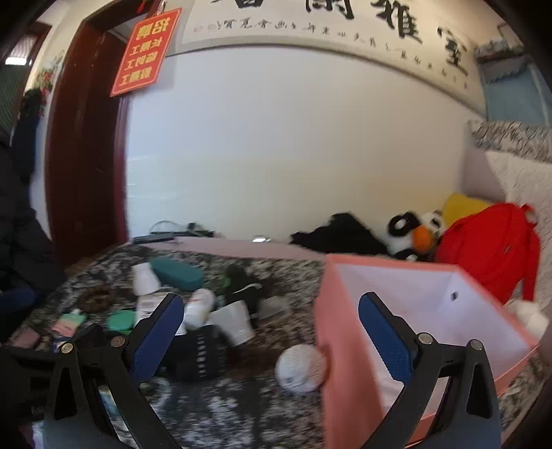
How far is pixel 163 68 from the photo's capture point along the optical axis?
0.641m

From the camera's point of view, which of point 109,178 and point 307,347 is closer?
point 307,347

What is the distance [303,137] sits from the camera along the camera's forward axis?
73.5 centimetres

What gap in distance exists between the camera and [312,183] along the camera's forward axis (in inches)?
30.99

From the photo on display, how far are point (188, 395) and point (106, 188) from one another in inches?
50.71

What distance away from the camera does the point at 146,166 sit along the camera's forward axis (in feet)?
2.577

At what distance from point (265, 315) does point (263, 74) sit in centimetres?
82.5

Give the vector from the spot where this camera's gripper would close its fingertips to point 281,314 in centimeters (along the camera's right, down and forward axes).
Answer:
(1.6, 11.3, 24.3)

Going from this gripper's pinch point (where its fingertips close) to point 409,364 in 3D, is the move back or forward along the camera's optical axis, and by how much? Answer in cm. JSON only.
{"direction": "back", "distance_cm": 7.6}

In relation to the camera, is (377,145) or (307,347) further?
(377,145)

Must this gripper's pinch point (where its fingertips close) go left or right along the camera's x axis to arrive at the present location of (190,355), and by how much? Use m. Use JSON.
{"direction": "left", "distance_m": 0.112}

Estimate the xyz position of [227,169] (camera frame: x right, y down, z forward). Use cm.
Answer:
(-17.0, -24.8, 78.3)

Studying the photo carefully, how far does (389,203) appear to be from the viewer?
793mm

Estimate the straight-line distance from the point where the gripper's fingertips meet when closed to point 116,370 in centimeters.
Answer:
10.0

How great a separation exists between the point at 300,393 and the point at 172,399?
0.168 meters

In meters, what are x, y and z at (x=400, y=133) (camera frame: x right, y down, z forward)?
(0.541, -0.421, 0.698)

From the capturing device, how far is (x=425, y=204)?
2.563 ft

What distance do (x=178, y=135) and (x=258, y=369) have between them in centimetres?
84.8

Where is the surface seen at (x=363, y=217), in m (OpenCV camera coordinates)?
(0.381, -0.064, 0.816)

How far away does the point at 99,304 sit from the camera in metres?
0.302

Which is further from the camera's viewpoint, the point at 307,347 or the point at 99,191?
the point at 99,191

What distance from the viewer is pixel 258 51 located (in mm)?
624

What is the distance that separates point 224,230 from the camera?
0.856 meters

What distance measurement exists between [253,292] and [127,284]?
12.06 inches

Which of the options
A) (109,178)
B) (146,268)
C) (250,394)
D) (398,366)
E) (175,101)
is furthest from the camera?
(109,178)

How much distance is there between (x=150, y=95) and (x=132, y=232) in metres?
0.656

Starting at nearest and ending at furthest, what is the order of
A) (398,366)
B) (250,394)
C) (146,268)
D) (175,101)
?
(398,366) < (250,394) < (146,268) < (175,101)
